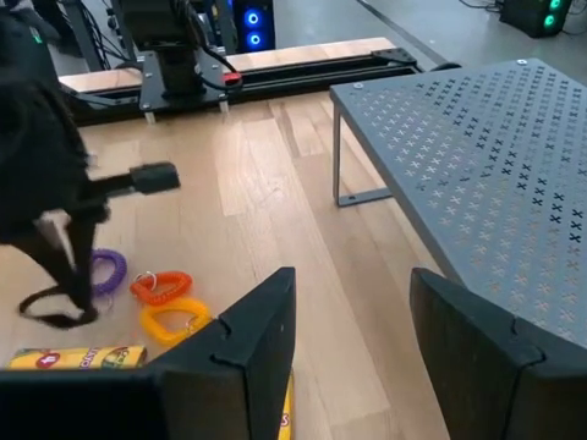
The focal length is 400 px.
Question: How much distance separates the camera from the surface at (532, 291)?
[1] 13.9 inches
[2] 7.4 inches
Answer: 2

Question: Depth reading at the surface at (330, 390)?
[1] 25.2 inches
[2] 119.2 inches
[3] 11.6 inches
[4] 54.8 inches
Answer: 3

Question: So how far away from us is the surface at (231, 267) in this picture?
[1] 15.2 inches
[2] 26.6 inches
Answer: 1

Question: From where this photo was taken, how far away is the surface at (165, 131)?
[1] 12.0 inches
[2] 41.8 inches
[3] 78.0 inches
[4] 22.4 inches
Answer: 4

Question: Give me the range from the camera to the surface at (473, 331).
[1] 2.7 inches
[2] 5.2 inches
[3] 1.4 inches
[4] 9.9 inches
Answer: 1

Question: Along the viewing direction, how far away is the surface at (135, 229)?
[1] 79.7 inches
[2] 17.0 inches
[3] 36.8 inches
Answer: 2

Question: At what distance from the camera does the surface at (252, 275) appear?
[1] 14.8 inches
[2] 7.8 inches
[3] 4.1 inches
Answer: 1

